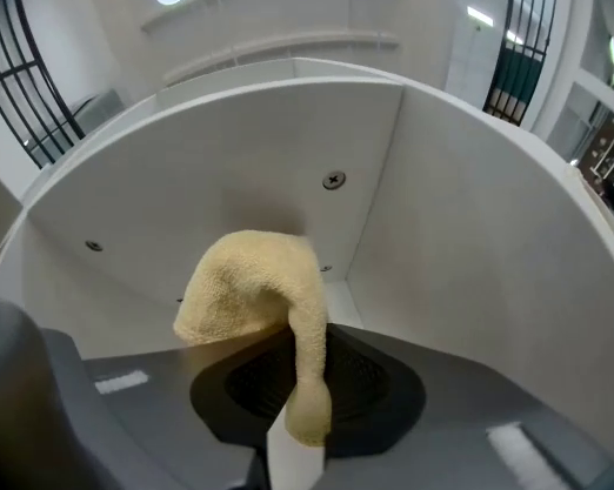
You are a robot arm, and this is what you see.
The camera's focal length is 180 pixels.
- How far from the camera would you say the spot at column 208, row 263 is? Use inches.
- Close to 3.5 in.
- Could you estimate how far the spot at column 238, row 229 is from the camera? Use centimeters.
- The depth is 11.9 cm.
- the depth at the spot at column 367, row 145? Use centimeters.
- 8.7 cm from the camera.
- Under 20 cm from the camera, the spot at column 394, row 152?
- Yes.
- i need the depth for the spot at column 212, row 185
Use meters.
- 0.086 m or so.
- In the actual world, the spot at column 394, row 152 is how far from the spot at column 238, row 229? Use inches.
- Around 4.4 in, point to point.
